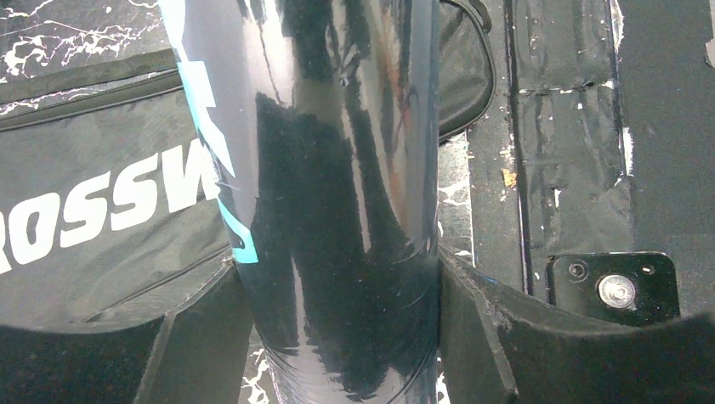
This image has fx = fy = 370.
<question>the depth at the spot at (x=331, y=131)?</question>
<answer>Estimated at 72 millimeters.</answer>
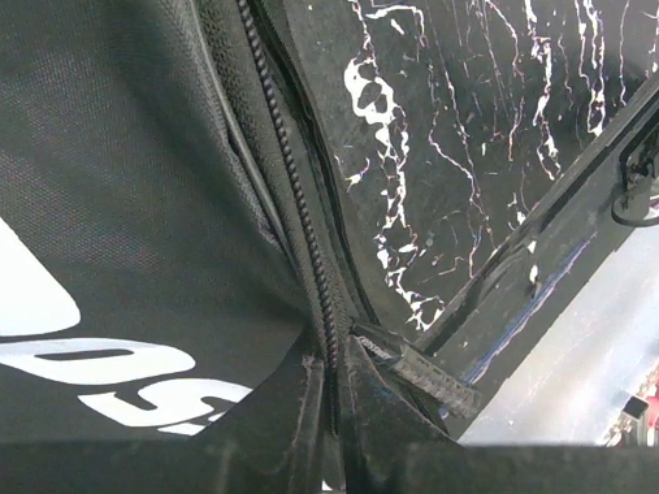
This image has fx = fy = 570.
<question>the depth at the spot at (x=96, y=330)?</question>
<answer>Estimated at 218 millimeters.</answer>
